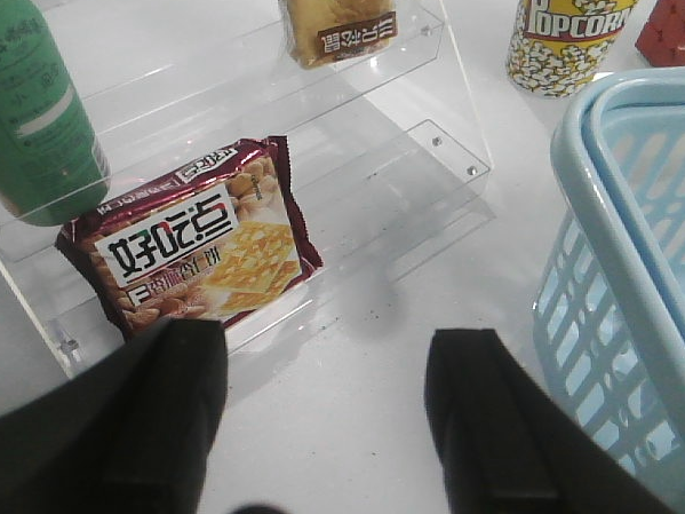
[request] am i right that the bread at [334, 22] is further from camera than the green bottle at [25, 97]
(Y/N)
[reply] Y
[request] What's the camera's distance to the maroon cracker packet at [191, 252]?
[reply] approx. 34.1 cm
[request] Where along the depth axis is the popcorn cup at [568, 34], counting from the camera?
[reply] approx. 50.4 cm
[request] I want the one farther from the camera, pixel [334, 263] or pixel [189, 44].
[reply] pixel [189, 44]
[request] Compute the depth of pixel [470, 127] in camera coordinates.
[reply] approx. 54.5 cm
